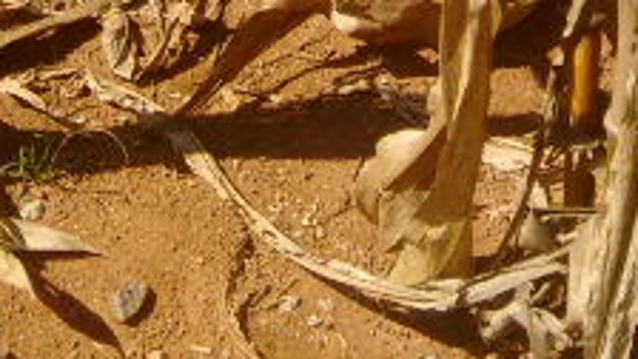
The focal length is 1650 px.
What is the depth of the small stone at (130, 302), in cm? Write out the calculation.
Edge pixels: (131, 282), (131, 323)
True size ≈ 6.3 cm
Size in the image = 323 - 282 = 41 px
Depth = focal length * true size / size in the image = 1650 * 6.3 / 41 = 253.5 cm
